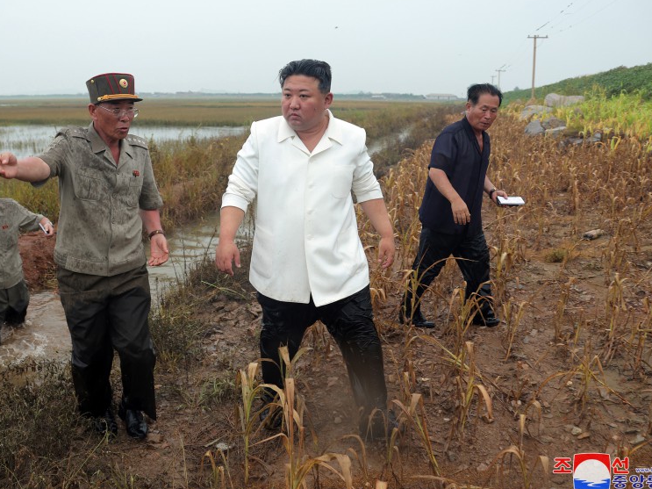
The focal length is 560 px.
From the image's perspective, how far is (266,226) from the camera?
8.92 ft

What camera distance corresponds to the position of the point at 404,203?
6923mm

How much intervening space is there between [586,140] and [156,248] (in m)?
9.50

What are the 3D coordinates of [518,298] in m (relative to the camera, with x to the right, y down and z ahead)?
(1.59, 0.44, 4.73)

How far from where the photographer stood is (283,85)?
2.67m

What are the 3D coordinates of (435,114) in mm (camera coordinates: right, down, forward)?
(6876, -8168, 35450)

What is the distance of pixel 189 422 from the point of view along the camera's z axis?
10.7 feet

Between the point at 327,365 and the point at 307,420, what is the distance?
81 cm

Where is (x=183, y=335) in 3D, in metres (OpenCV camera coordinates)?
(-1.07, 0.68, 4.16)

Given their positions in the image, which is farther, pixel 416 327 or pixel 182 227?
pixel 182 227

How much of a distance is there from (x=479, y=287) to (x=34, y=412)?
2.76m

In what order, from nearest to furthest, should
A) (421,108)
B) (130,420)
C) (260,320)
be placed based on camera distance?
(130,420)
(260,320)
(421,108)

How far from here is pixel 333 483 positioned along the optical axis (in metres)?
2.63

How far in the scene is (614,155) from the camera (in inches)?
326

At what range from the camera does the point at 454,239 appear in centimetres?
404

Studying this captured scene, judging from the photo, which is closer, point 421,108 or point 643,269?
point 643,269

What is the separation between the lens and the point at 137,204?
2.97 meters

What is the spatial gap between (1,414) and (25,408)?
0.14m

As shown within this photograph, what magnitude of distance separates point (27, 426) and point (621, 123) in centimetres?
1105

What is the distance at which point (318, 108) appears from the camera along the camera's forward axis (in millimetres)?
2628

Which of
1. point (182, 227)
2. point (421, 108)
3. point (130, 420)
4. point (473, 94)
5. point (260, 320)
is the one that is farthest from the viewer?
point (421, 108)

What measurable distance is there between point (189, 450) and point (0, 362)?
2362 mm

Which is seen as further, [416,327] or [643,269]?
[643,269]
